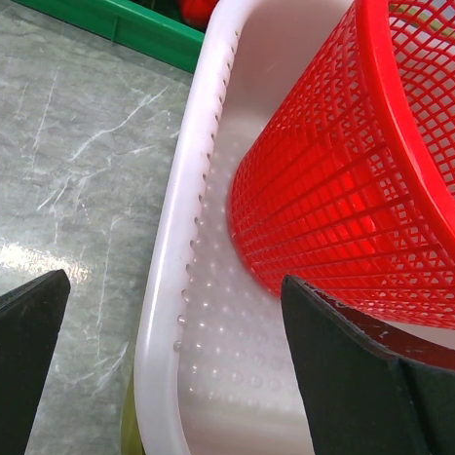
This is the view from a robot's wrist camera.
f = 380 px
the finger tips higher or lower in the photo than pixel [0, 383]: higher
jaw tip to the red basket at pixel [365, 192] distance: 9.5 centimeters
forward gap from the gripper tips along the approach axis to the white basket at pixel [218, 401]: 1.4 centimeters
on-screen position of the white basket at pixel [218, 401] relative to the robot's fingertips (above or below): below
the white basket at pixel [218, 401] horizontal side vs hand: right
